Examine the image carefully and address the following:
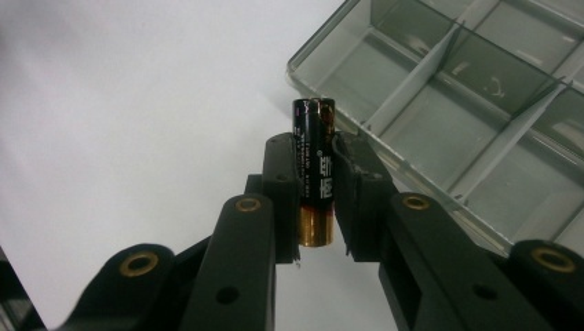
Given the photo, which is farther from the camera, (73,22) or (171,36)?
(73,22)

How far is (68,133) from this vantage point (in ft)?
0.711

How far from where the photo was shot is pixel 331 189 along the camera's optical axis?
10.0cm

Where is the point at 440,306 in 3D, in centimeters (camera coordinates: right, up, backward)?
(2.5, -2.4, -5.0)

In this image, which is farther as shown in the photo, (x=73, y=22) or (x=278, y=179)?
(x=73, y=22)

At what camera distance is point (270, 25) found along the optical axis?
0.200 meters

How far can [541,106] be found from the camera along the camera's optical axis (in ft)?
0.387

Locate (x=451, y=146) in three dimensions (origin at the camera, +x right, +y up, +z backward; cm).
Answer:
(8.5, 1.0, -16.0)

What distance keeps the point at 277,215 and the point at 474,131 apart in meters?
0.133

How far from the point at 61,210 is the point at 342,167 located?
0.210m

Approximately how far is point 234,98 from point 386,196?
141mm

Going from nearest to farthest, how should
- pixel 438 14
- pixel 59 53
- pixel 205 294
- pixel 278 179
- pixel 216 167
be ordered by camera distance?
1. pixel 205 294
2. pixel 278 179
3. pixel 438 14
4. pixel 216 167
5. pixel 59 53

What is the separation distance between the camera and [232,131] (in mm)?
188

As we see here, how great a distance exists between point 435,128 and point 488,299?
132 mm

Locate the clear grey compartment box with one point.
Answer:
(482,104)

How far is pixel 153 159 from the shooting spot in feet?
0.645

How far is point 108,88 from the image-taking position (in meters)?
0.217

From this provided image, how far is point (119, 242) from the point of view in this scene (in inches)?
7.48
